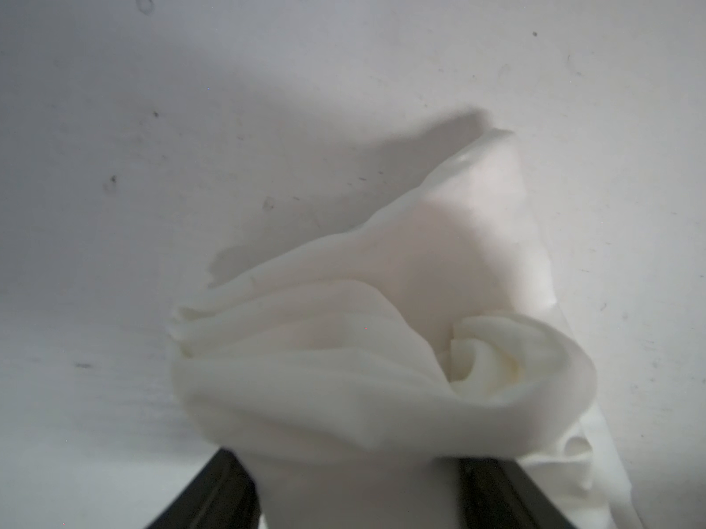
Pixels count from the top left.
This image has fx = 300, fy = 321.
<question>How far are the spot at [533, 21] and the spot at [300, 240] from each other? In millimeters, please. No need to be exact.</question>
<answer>107mm</answer>
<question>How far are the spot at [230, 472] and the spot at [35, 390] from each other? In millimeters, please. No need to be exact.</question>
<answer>69mm</answer>
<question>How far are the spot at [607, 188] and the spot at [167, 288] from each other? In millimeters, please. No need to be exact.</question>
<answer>163mm</answer>
